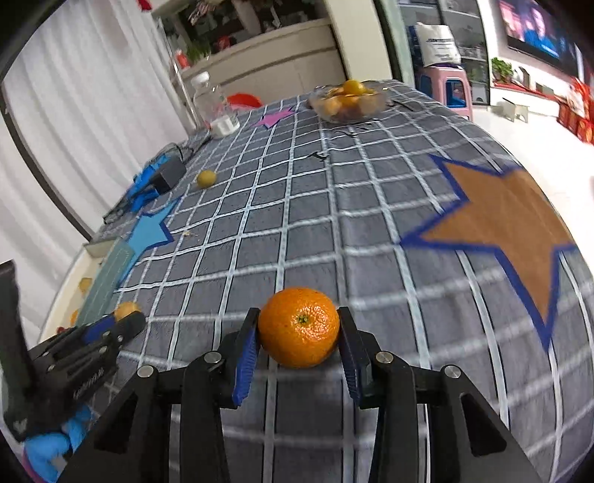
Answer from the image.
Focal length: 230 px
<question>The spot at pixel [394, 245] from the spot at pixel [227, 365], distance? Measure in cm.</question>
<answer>As the crow flies, the spot at pixel [394, 245] to the spot at pixel [227, 365] is 12.5 cm.</answer>
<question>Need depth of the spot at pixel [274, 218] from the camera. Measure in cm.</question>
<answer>The picture puts the spot at pixel [274, 218] at a depth of 20.5 cm.</answer>
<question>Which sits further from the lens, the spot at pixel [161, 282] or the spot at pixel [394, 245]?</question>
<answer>Between the spot at pixel [394, 245] and the spot at pixel [161, 282], the greater distance from the camera belongs to the spot at pixel [161, 282].</answer>
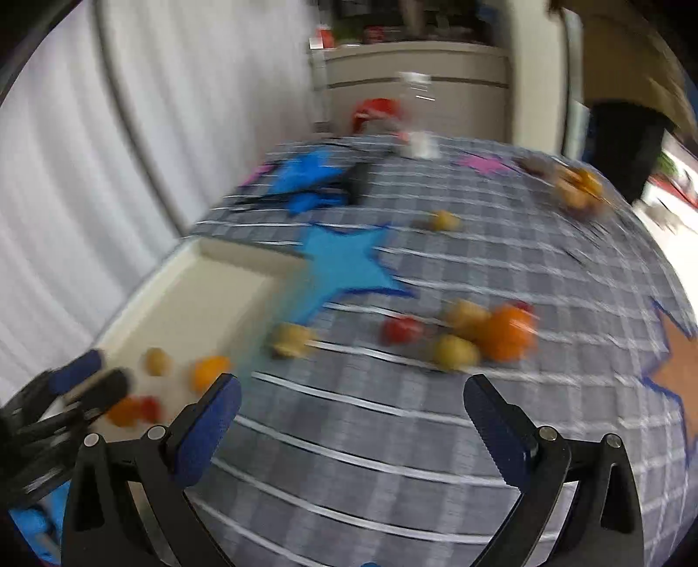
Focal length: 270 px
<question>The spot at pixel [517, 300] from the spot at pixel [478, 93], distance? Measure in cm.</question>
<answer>As the crow flies, the spot at pixel [517, 300] to the spot at pixel [478, 93] is 144.9 cm.</answer>
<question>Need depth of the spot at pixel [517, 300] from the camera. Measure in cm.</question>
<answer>The picture puts the spot at pixel [517, 300] at a depth of 20.2 cm.</answer>
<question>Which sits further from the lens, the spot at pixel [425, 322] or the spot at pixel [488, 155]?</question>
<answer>Between the spot at pixel [488, 155] and the spot at pixel [425, 322], the greater distance from the camera belongs to the spot at pixel [488, 155].</answer>
